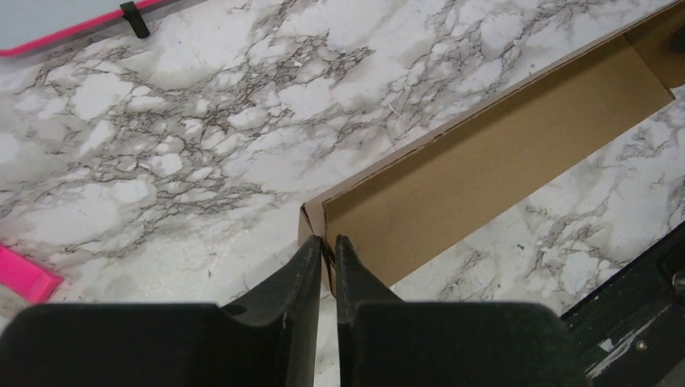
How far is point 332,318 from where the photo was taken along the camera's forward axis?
0.359 metres

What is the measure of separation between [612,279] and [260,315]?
504 millimetres

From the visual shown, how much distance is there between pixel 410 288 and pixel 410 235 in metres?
0.202

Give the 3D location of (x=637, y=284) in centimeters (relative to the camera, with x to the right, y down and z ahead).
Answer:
(36.1, 11.2, 42.3)

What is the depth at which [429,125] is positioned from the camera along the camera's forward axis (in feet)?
1.341

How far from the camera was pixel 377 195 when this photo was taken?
0.195m

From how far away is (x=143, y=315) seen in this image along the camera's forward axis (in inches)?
1.32

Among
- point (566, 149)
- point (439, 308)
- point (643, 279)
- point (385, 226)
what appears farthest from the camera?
point (643, 279)

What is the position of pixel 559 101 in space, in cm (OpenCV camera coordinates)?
(13.6, -5.8, 22.0)

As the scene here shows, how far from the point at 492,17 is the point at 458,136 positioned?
330mm

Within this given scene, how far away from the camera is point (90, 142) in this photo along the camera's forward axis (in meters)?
0.344

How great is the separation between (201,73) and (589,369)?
54.4 cm

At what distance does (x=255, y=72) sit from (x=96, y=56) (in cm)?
15.7

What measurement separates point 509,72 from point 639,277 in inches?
11.81

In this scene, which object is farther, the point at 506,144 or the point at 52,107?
the point at 52,107

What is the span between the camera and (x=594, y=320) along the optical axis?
15.99 inches

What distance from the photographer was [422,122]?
408 mm

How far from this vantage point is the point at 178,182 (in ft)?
1.157

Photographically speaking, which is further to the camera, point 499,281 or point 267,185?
point 499,281

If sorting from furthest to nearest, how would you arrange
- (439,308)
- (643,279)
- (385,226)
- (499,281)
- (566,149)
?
(643,279) > (499,281) > (566,149) > (385,226) > (439,308)

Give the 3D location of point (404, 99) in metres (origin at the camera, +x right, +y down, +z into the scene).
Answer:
(0.072, -0.108, 0.408)

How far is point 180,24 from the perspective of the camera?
377 mm

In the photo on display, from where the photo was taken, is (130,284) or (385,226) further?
(130,284)
